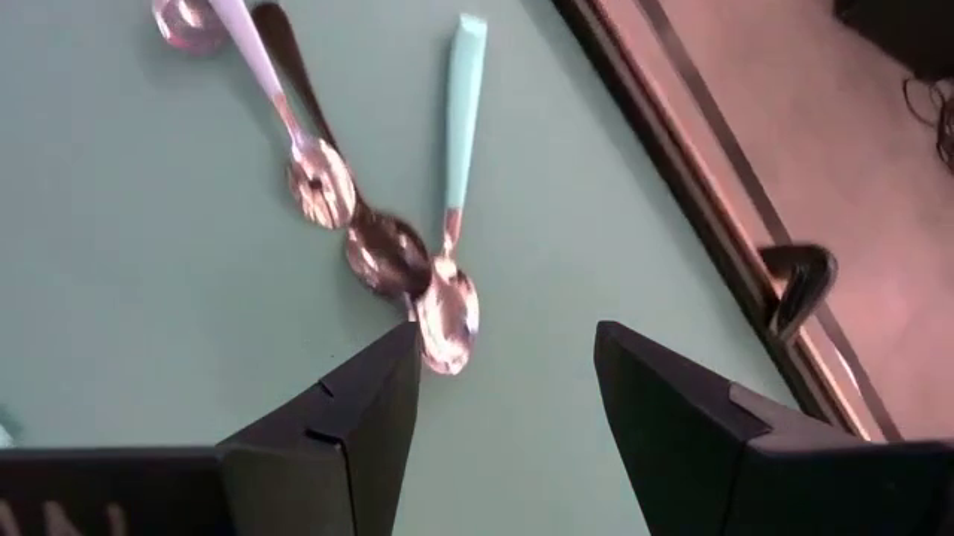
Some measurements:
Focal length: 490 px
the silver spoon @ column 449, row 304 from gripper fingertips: 145mm
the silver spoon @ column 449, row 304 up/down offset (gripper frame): 51mm down
